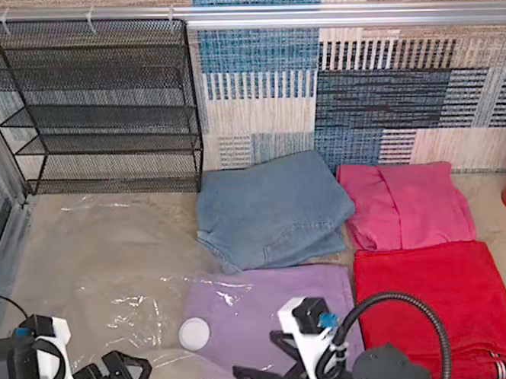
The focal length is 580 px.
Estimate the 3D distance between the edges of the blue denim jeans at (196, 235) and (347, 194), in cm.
29.5
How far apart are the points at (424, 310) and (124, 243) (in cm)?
71.4
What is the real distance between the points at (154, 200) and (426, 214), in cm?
54.9
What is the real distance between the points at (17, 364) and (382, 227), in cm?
70.1
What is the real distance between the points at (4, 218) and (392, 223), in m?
0.81
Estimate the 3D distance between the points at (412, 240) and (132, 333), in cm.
52.4
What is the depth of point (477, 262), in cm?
103.5
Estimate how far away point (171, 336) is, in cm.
97.3
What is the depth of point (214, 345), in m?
0.96
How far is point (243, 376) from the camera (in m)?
0.66
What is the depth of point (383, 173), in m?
1.20
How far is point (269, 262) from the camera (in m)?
1.05
